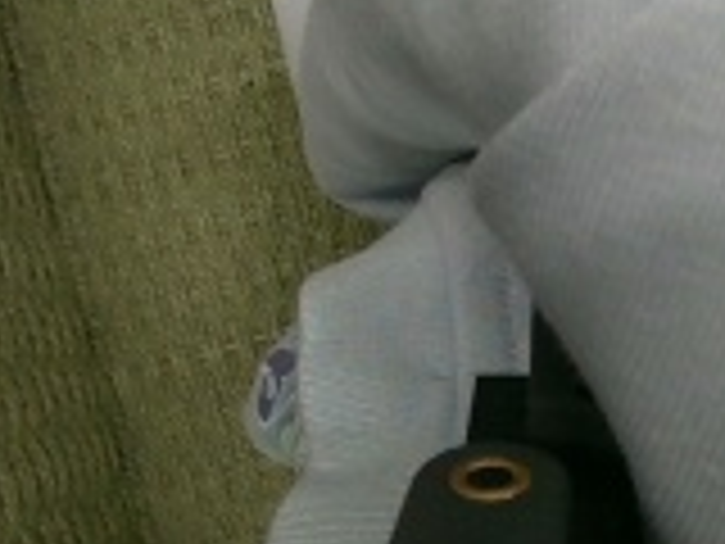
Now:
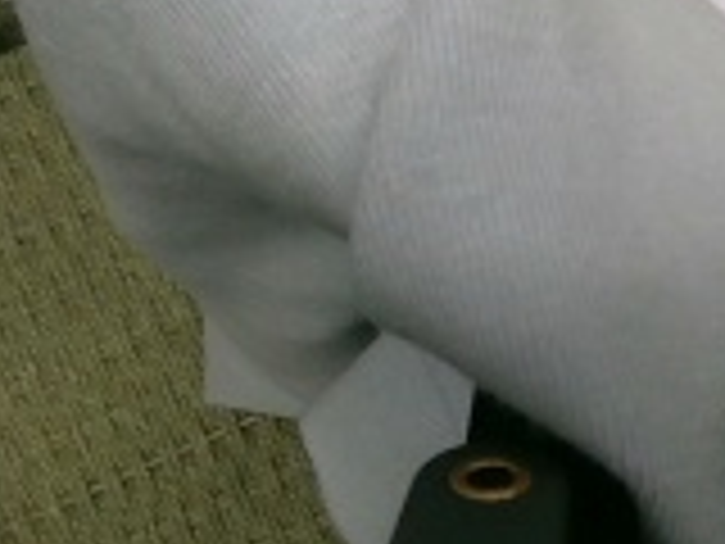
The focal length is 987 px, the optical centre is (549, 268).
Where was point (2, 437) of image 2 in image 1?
[235, 260]
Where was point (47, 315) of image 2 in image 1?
[289, 149]
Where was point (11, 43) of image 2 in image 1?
out of view
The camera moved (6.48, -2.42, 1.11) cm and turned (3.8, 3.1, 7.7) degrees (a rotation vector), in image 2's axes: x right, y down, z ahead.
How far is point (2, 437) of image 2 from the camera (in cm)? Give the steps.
In image 1: (235, 260)
Lens distortion: small
Without the rotation = (235, 260) rotated by (-3.8, -3.1, -7.7) degrees = (180, 373)
Parallax in x = 180 − 2 = 178 px
Pixels from centre = 180 − 549 = -369 px
Depth = (focal length × move right − pixels from centre × move ahead) ÷ parallax = (987 × 6.48 − (-369) × 1.11) ÷ 178 = (6395.76 − (-409.59)) ÷ 178 = 6805.35 ÷ 178 = 38.2 cm
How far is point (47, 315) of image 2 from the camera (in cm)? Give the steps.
In image 1: (289, 149)
Lens distortion: small
Without the rotation = (289, 149) rotated by (-3.8, -3.1, -7.7) degrees = (223, 253)
Parallax in x = 223 − 47 = 176 px
Pixels from centre = 223 − 549 = -326 px
Depth = (focal length × move right − pixels from centre × move ahead) ÷ parallax = (987 × 6.48 − (-326) × 1.11) ÷ 176 = (6395.76 − (-361.86)) ÷ 176 = 6757.62 ÷ 176 = 38.4 cm
